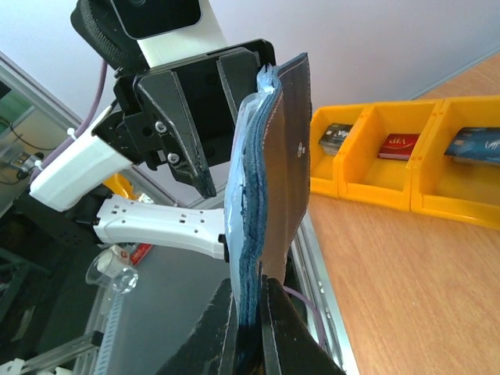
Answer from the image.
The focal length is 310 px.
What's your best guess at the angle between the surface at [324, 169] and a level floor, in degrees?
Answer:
2°
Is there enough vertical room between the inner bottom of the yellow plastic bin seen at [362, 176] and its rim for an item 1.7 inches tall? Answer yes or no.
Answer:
yes
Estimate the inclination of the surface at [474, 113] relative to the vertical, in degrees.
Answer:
8°
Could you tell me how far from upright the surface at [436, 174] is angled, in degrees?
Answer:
3°
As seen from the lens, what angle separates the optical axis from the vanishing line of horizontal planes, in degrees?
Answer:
36°
